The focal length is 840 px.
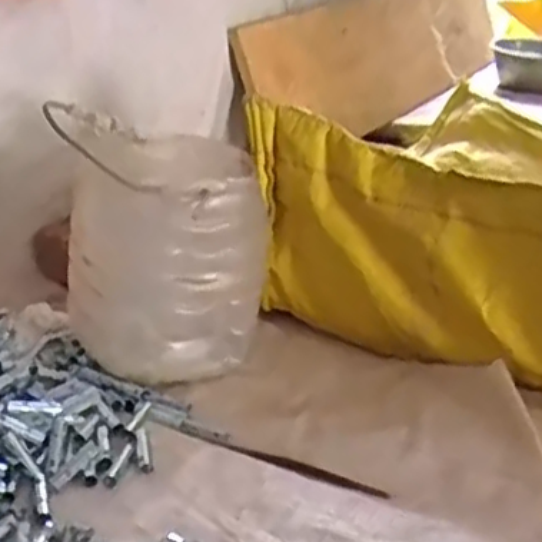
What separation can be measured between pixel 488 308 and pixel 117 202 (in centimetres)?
29.1

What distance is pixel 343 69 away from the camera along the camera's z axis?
41.41 inches

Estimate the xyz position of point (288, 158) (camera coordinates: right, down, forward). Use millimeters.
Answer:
(14, -91, 687)

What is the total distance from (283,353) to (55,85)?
1.010 feet

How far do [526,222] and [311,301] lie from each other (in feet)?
0.72

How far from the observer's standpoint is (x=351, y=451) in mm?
623

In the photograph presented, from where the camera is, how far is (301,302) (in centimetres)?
76.2

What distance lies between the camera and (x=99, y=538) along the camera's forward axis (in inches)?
20.14

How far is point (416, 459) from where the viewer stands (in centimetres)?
61.1

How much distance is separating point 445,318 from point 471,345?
3.1cm

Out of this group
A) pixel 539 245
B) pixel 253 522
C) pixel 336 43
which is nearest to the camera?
pixel 253 522

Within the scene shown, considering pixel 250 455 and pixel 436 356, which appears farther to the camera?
pixel 436 356

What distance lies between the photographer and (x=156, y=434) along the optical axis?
616 millimetres

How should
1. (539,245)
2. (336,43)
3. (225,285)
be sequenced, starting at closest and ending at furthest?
(539,245)
(225,285)
(336,43)

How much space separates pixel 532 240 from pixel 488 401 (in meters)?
0.13

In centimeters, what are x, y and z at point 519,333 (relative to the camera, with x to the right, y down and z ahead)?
(19.2, 4.8, 63.8)

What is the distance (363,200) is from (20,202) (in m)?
0.35

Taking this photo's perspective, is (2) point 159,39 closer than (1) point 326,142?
No

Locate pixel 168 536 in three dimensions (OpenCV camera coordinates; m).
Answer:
(-0.064, 0.165, 0.515)

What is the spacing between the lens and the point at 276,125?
0.68m

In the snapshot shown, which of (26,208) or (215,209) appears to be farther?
(26,208)

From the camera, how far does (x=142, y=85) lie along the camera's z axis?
2.810ft

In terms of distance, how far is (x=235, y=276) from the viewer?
0.67m
